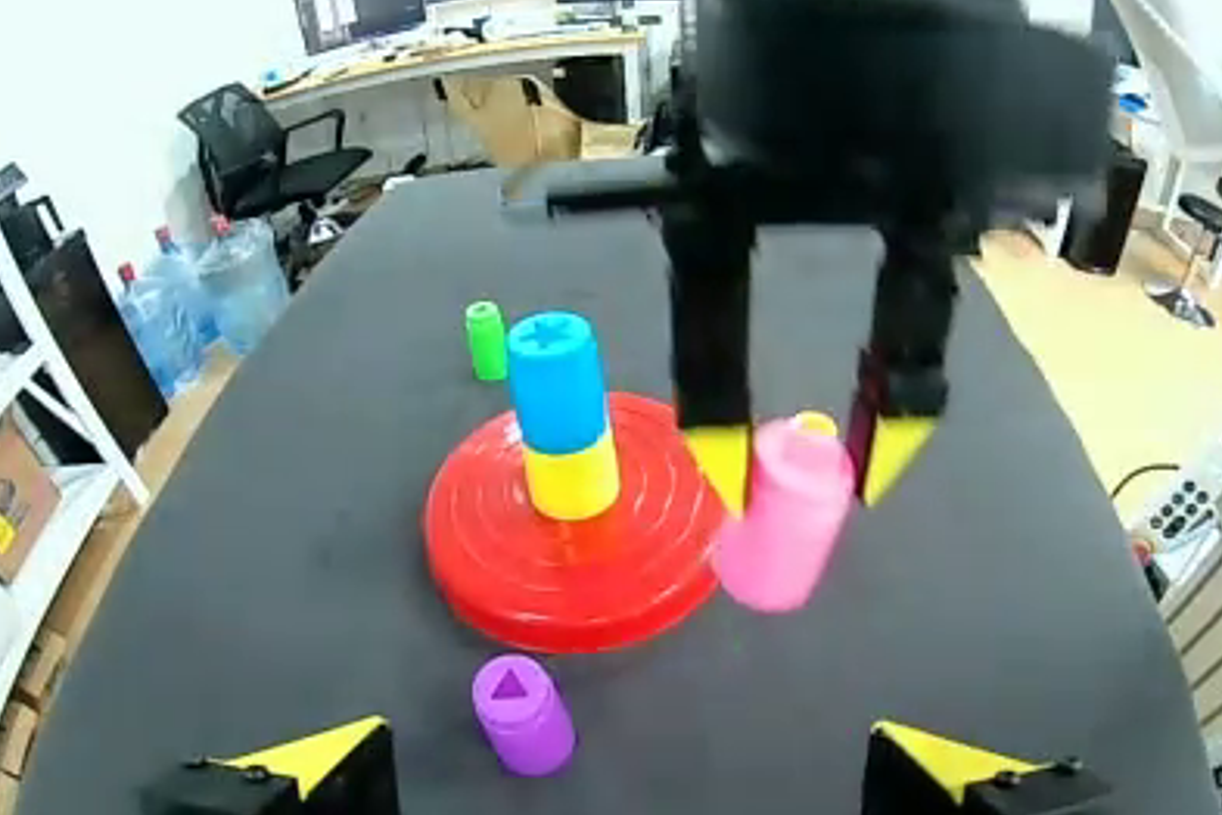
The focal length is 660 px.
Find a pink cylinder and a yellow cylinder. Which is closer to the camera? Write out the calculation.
Pink cylinder: at (785, 514), depth ≈ 19.8 cm
Yellow cylinder: at (573, 477), depth ≈ 31.7 cm
Comparison: 19.8 < 31.7
Closer: pink cylinder
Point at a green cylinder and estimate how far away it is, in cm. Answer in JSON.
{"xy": [489, 340], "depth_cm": 44.2}
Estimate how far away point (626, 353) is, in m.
0.474
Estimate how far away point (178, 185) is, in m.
1.760
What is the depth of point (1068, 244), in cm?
189.0
